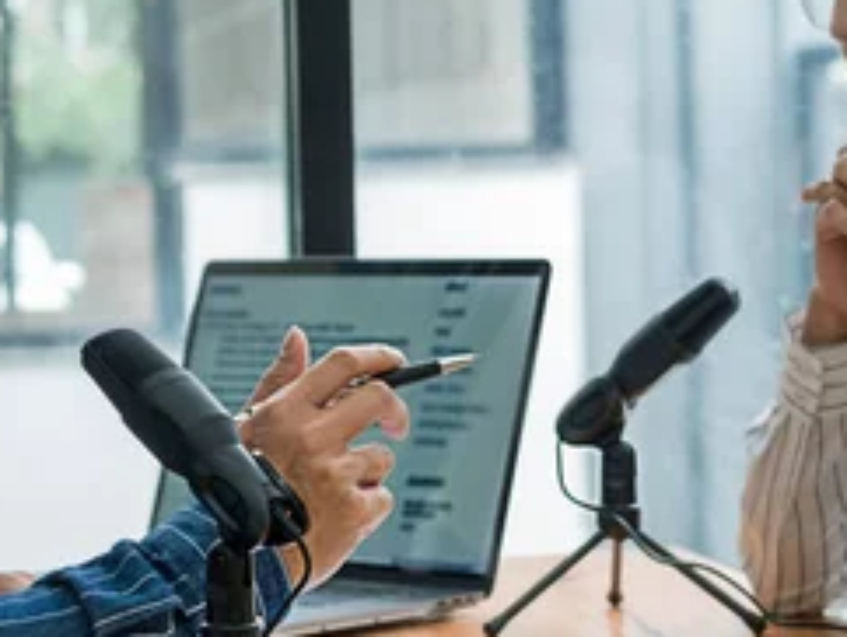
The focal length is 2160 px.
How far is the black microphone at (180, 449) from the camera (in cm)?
115.2
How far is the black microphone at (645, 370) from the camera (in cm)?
176.7
